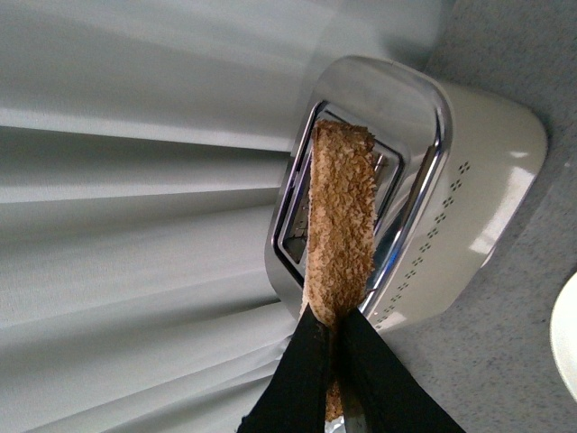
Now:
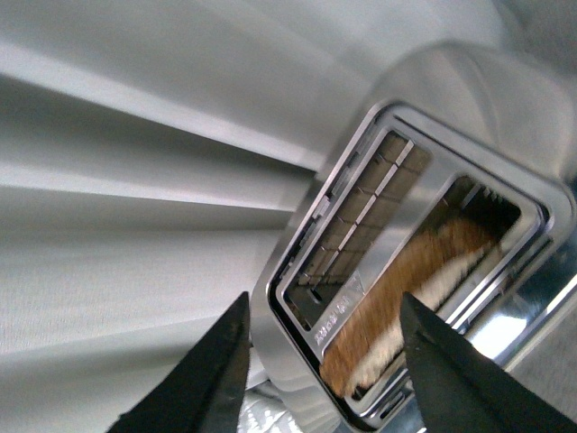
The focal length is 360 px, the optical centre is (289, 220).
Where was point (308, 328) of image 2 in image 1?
[298, 262]
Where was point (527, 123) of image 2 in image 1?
[386, 106]
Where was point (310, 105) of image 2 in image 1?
[286, 106]
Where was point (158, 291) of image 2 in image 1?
[202, 254]
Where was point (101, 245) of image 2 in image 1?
[161, 228]
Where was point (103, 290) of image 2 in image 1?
[167, 256]
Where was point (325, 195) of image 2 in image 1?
[296, 170]
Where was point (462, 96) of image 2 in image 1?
[355, 93]
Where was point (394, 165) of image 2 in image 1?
hidden
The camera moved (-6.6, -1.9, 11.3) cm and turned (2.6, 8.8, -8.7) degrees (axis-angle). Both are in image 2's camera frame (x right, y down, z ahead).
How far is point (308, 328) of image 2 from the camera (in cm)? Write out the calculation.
Match in image 1: (298, 262)
Lens distortion: small
With the camera's turn undone = (298, 262) rotated by (-2.6, -8.8, 8.7) degrees = (235, 276)
Shift in x = 235 − 308 = -73 px
Pixels from centre = 235 − 289 = -54 px
Depth = (focal length × move right − pixels from centre × move ahead) / shift = (360 × (-6.6) − (-54) × 11.3) / (-73) = (-2376 − (-610.2)) / (-73) = -1765.8 / (-73) = 24.2 cm
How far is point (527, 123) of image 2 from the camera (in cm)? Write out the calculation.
Match in image 1: (386, 106)
Lens distortion: small
With the camera's turn undone = (386, 106) rotated by (-2.6, -8.8, 8.7) degrees = (342, 138)
Shift in x = 342 − 527 = -185 px
Pixels from centre = 342 − 289 = 53 px
Depth = (focal length × move right − pixels from centre × move ahead) / shift = (360 × (-6.6) − 53 × 11.3) / (-185) = (-2376 − 598.9) / (-185) = -2974.9 / (-185) = 16.1 cm
